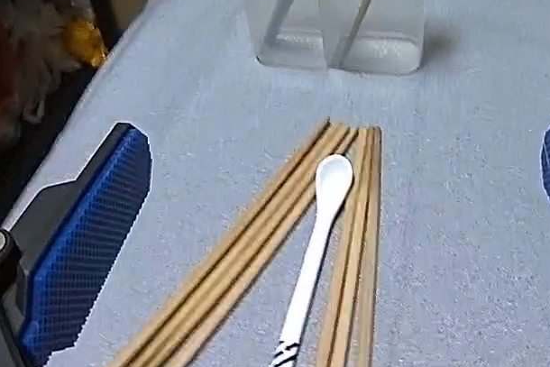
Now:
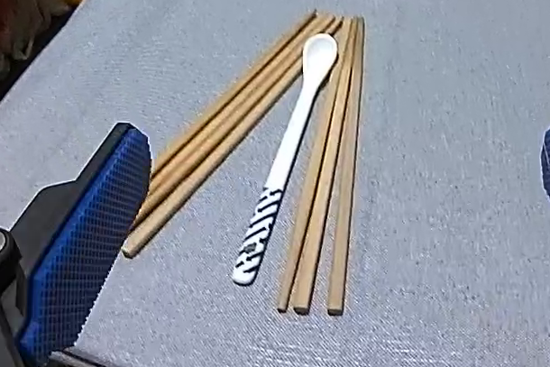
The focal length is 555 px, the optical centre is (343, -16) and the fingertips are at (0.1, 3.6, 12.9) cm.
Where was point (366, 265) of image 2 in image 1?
out of view
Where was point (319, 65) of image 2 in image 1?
[333, 192]
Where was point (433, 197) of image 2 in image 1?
[455, 346]
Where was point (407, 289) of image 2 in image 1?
out of view
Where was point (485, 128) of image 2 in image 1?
[511, 262]
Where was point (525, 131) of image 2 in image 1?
out of view
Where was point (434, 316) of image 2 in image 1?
out of view
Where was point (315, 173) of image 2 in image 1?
[332, 321]
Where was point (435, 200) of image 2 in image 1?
[458, 349]
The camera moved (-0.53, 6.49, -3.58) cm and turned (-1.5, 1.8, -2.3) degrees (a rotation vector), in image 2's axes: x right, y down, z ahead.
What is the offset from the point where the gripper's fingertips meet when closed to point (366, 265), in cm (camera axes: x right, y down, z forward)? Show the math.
Same point in image 1: out of view, so can't triangulate
Depth by eye ≈ 23.7 cm
Right of the camera ≈ 1.1 cm
Down from the camera ≈ 13.2 cm
Offset = (right, down, depth) - fingertips = (1.1, 13.2, 23.7) - (0.1, 3.6, 12.9) = (1.0, 9.6, 10.8) cm
Is that point where the fingertips would close? no
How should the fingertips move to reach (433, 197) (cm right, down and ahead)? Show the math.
Same point in image 1: (455, 346)
Lens distortion: too large to triangulate
Depth by eye ≈ 27.2 cm
Right of the camera ≈ 4.7 cm
Down from the camera ≈ 11.1 cm
Offset = (right, down, depth) - fingertips = (4.7, 11.1, 27.2) - (0.1, 3.6, 12.9) = (4.6, 7.5, 14.3) cm
Is that point where the fingertips would close? no
